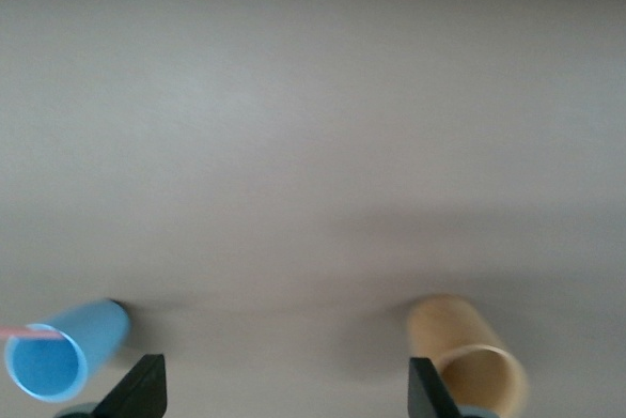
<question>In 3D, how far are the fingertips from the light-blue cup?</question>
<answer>roughly 40.0 centimetres</answer>
